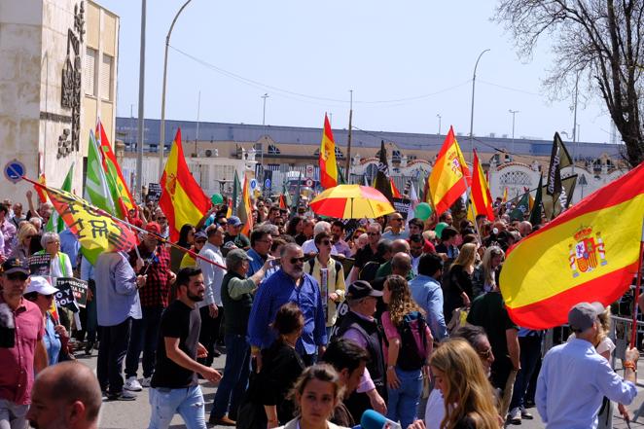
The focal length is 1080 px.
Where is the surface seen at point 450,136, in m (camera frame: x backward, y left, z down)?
(-19.83, -2.37, -1.43)

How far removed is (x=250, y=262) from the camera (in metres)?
10.8

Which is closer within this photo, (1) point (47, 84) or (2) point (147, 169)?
(1) point (47, 84)

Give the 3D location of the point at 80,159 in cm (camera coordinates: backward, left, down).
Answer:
(-3466, 778, -178)

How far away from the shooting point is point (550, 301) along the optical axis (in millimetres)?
7383

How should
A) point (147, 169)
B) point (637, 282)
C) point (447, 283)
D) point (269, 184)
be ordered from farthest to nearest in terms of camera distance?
1. point (147, 169)
2. point (269, 184)
3. point (447, 283)
4. point (637, 282)

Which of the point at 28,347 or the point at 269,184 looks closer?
the point at 28,347

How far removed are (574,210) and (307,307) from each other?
2.38 meters

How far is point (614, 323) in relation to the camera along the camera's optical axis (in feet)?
38.3

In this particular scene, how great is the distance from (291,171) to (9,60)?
3303 cm

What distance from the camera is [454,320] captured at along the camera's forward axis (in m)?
10.8

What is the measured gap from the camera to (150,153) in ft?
261

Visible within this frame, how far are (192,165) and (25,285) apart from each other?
54.6 m

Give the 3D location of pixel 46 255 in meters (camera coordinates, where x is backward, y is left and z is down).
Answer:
(-11.87, 3.04, 0.45)

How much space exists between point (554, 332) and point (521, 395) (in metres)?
2.34

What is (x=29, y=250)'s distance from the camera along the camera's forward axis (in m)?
12.9

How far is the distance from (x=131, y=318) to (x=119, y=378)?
909mm

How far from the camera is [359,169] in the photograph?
59000 mm

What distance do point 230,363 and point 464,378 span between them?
215 inches

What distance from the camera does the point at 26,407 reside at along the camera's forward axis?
23.9 feet

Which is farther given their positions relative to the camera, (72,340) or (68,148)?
(68,148)

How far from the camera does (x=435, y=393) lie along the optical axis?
18.9 feet

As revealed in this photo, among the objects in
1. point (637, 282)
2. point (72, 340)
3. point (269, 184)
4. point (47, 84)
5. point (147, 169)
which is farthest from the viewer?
point (147, 169)
